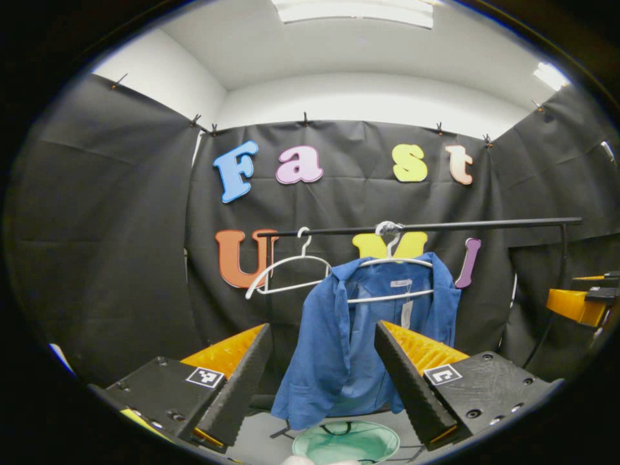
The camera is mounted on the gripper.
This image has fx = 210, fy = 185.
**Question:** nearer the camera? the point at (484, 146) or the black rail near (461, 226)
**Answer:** The black rail near (461, 226)

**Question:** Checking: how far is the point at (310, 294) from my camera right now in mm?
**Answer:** 400 millimeters

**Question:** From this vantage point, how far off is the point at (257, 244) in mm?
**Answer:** 889 millimeters

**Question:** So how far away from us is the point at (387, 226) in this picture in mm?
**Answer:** 413 millimeters

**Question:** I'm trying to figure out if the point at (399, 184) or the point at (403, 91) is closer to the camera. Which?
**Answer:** The point at (399, 184)

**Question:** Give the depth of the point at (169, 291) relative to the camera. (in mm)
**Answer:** 713 millimeters

